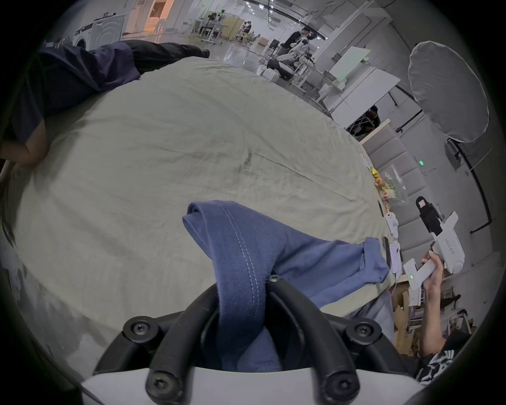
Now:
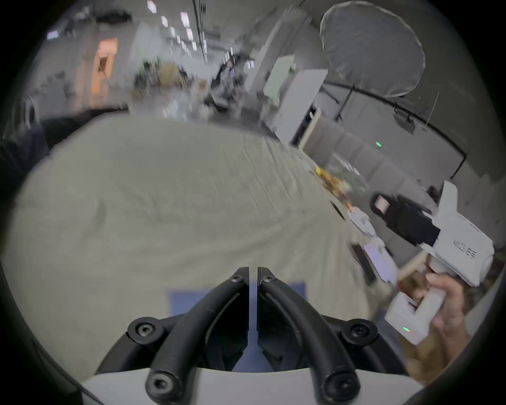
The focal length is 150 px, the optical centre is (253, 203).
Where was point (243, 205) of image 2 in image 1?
[337, 183]
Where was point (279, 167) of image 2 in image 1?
[350, 158]
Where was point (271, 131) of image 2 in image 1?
[327, 111]
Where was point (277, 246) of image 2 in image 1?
[353, 219]
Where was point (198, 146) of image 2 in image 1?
[299, 119]
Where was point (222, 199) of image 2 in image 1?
[326, 174]
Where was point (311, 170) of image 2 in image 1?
[368, 167]
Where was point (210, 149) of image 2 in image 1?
[307, 125]
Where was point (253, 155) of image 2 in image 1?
[334, 141]
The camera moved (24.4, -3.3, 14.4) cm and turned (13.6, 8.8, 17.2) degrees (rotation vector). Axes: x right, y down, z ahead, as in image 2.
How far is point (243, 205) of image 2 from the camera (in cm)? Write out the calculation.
In image 1: (337, 183)
Lens distortion: too large to triangulate
Estimated depth ~ 41.9 cm
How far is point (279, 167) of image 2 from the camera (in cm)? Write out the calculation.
In image 1: (350, 158)
Lens distortion: too large to triangulate
Estimated depth ~ 72.8 cm
